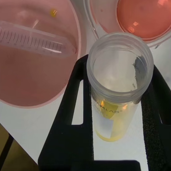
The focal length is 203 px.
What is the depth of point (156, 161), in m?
0.075
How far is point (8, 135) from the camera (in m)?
1.409
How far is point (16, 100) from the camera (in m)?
0.236
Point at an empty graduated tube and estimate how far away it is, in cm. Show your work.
Location: (25, 38)
Endpoints: (23, 50), (28, 27)
Apparent size = √((28 − 23)² + (50 − 27)²) = 24 px
Actual size ≈ 2.9 cm
Distance = focal length × actual size ÷ apparent size = 203 × 2.9 ÷ 24 = 24.5 cm
